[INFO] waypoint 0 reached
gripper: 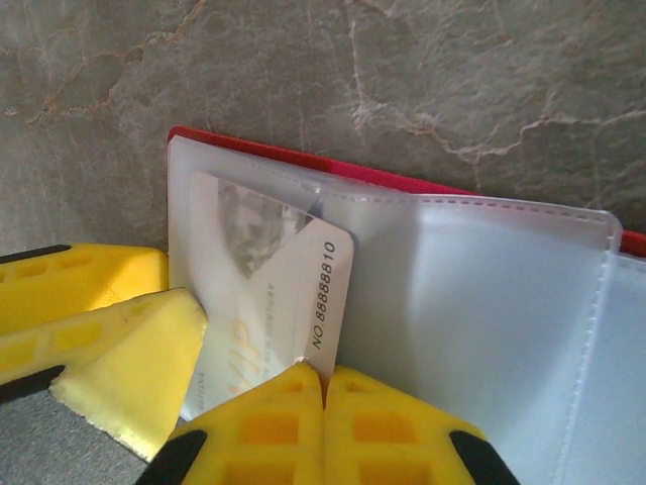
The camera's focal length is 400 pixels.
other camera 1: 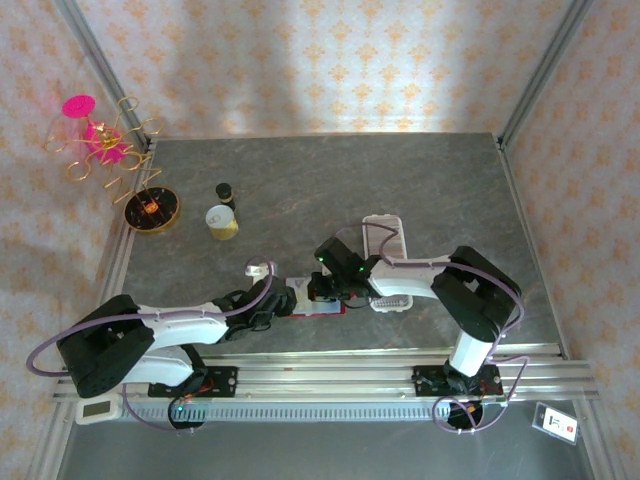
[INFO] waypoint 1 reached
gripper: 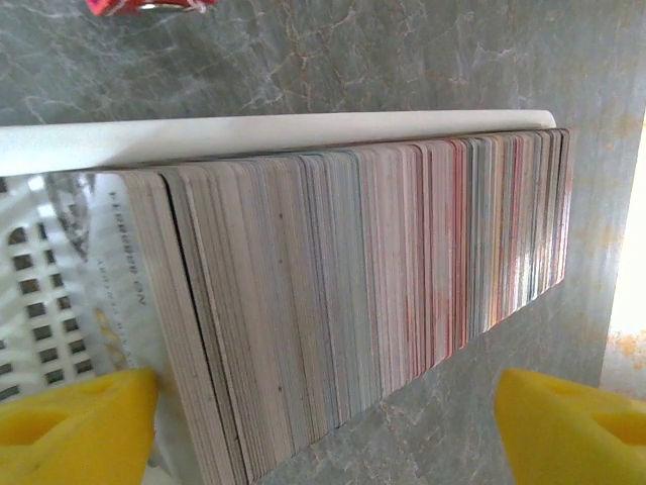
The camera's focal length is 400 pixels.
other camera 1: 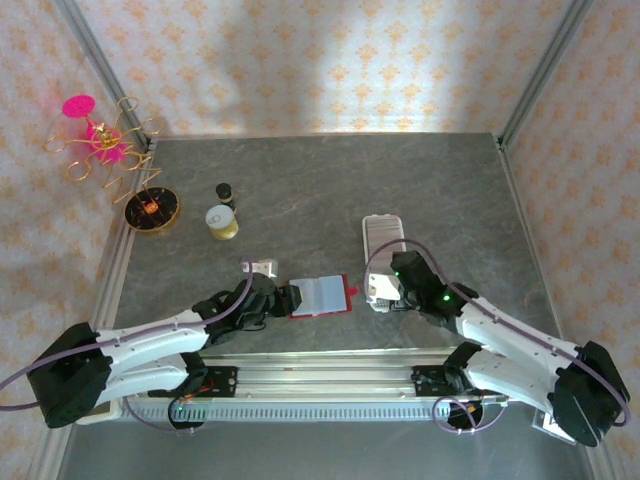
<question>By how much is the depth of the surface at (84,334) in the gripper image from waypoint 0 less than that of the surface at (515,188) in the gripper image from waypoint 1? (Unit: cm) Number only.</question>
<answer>7.5</answer>
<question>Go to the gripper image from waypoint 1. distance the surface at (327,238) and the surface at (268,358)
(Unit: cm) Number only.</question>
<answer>3.4</answer>
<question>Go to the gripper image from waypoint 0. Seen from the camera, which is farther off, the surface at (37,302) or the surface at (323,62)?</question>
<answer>surface at (37,302)</answer>
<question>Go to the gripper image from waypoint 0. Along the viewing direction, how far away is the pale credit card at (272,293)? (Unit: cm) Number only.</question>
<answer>9.5</answer>
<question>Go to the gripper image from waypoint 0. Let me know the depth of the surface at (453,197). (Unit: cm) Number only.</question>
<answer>7.3</answer>
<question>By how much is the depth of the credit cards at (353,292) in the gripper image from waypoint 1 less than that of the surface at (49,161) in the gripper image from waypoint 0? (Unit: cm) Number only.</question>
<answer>6.2</answer>
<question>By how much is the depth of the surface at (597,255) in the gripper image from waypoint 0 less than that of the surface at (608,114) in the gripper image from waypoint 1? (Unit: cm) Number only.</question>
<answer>32.0</answer>
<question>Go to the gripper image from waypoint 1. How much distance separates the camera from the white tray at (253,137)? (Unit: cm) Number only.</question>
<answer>10.2</answer>
